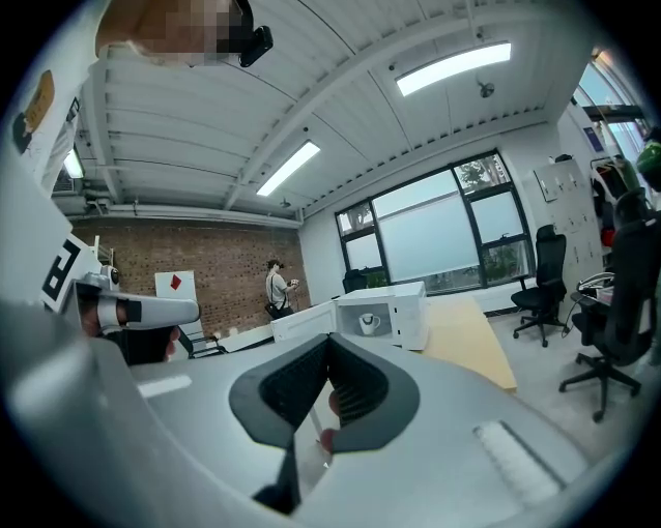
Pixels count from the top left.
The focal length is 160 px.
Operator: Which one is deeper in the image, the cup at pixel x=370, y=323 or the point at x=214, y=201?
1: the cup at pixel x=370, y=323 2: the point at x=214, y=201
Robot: 2
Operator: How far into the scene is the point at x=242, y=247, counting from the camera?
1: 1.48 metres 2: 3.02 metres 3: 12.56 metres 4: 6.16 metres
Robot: 2
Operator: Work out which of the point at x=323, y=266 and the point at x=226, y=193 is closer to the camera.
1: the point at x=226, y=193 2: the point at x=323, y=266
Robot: 1
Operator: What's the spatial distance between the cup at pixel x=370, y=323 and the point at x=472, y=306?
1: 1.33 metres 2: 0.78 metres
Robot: 2
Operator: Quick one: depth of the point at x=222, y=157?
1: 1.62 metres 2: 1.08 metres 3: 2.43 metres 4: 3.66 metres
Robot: 1
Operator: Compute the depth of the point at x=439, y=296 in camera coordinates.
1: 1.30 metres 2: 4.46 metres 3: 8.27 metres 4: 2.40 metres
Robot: 4
